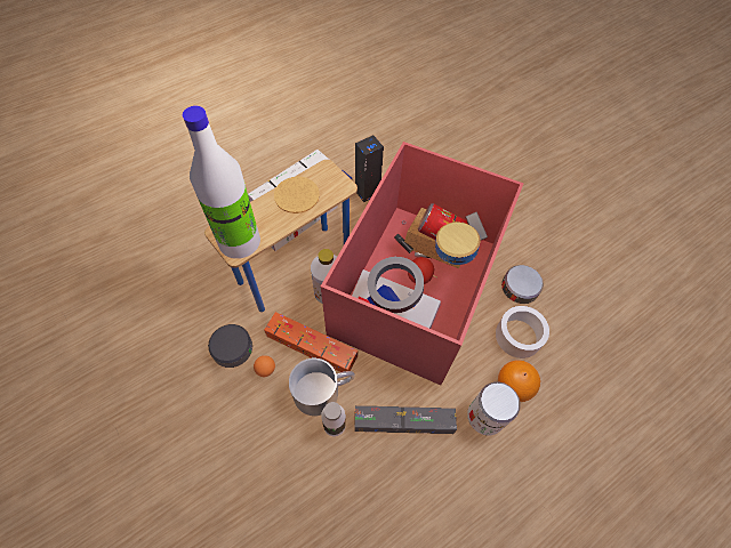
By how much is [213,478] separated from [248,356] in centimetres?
23.6

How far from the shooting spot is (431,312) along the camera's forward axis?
3.222 feet

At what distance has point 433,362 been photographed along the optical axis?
93.1 cm

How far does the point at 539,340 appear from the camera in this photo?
101.4 centimetres

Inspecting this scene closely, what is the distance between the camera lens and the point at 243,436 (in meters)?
0.954

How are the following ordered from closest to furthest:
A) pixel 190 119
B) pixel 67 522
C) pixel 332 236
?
pixel 190 119
pixel 67 522
pixel 332 236

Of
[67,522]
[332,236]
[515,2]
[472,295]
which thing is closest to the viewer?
[67,522]

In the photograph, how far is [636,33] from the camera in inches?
62.95

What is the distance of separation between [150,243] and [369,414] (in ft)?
2.132

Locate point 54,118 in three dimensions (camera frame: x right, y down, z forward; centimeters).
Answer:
(-84.6, -42.4, 135.7)

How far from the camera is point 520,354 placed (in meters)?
1.028

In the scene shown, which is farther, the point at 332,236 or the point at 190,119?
the point at 332,236

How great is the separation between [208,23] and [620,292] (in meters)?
1.429

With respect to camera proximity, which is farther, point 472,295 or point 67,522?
point 472,295

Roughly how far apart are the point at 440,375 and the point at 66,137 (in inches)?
45.12

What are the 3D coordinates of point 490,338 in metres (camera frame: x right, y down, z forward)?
(0.267, 0.138, 1.066)

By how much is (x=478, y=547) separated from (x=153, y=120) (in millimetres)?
1281

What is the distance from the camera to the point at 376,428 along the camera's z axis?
938 millimetres

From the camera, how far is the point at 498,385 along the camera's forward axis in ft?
2.961

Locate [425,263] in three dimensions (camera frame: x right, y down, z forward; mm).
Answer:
(130, -23, 1081)

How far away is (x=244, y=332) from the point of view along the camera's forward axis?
40.25 inches

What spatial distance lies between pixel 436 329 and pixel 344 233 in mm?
288
